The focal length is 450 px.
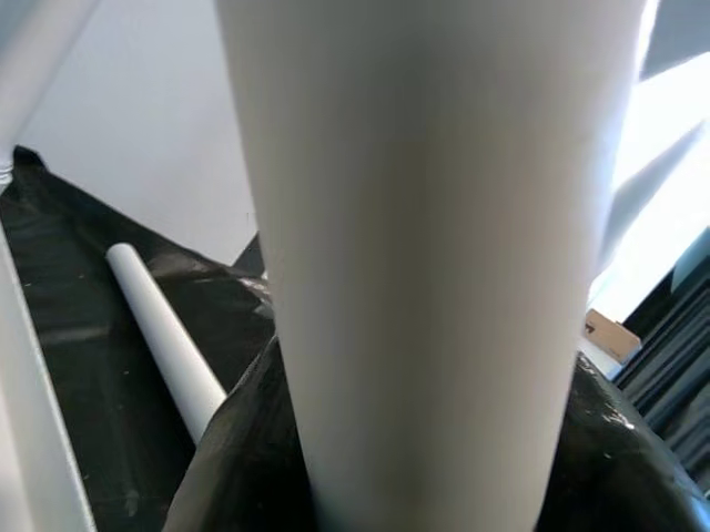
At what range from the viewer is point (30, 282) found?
12.52 inches

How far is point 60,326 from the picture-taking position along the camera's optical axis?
30.2cm

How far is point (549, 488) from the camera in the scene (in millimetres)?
61

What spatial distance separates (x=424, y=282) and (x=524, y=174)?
1.6cm

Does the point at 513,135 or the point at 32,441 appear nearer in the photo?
the point at 513,135

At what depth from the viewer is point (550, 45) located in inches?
1.70

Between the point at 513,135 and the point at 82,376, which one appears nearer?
the point at 513,135

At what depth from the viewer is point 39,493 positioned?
190mm

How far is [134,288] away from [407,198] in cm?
35.3

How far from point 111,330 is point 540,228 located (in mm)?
345

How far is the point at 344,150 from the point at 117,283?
0.39 m

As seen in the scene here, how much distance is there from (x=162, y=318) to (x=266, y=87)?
31.5 centimetres

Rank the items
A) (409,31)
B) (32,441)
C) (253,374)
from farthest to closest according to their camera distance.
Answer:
(32,441) > (253,374) > (409,31)

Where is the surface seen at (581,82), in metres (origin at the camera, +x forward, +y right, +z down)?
(0.045, 0.022, -0.018)

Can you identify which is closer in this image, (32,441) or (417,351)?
(417,351)

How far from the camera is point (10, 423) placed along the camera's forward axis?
206mm

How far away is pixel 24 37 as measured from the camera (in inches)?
11.31

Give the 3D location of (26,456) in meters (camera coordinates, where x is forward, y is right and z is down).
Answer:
(0.200, -0.149, 0.086)

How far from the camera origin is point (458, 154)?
1.83 inches

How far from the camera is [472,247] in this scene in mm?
51

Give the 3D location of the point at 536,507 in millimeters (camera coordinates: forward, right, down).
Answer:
(60, 23, 33)

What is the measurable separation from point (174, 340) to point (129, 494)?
104mm

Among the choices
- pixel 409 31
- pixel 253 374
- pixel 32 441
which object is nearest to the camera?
pixel 409 31
